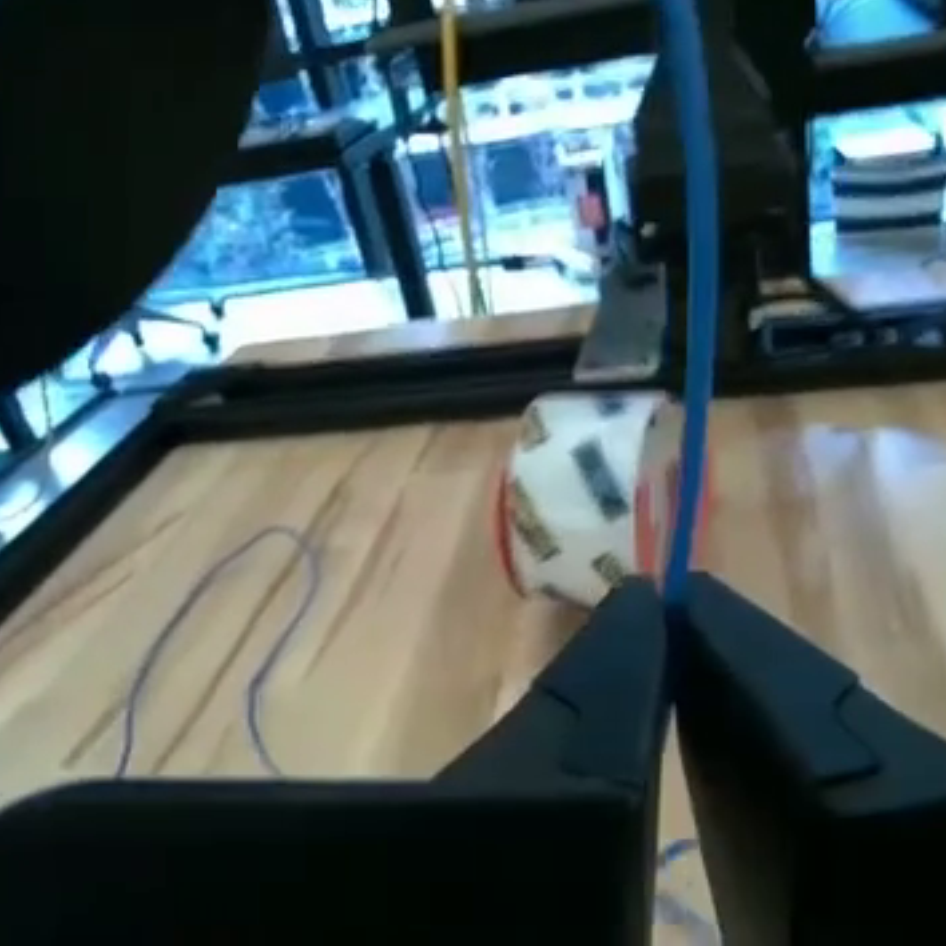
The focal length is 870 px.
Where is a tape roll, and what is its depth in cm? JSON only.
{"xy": [586, 509], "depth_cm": 30.4}
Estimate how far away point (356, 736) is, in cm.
33.1
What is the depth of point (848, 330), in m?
0.503
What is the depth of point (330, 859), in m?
0.035
